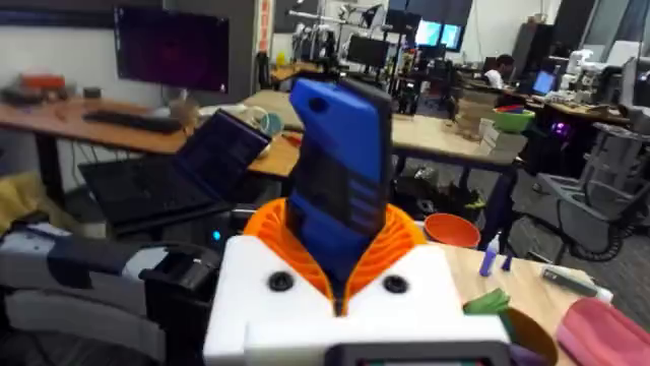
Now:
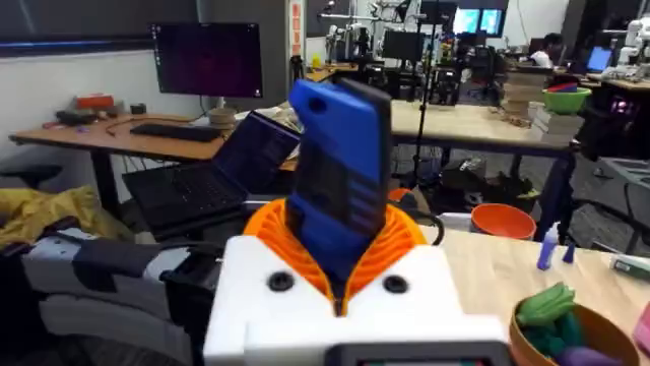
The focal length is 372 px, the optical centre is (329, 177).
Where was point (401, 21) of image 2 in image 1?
[367, 27]
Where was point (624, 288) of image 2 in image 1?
[551, 294]
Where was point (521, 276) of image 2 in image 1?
[466, 281]
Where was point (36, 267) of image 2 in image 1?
[6, 262]
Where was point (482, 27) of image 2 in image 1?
[443, 41]
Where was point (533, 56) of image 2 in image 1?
[487, 74]
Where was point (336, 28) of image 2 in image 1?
[303, 27]
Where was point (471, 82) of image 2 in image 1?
[429, 93]
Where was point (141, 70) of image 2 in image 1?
[98, 52]
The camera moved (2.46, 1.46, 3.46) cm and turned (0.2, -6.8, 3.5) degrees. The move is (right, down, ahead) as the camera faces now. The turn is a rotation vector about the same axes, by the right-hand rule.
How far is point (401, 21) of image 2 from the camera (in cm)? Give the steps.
In image 1: (367, 27)
Lens distortion: small
With the camera's turn undone = (367, 27) rotated by (-0.2, 6.8, -3.5) degrees = (403, 22)
Parallax in x = 403 − 401 = 2 px, too small to triangulate
Depth ≈ 485.7 cm
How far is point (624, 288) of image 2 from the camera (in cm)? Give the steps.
In image 1: (551, 294)
Lens distortion: small
With the camera's turn undone = (551, 294) rotated by (-0.2, 6.8, -3.5) degrees = (624, 289)
Parallax in y = 289 − 288 = 1 px, too small to triangulate
Depth ≈ 71.9 cm
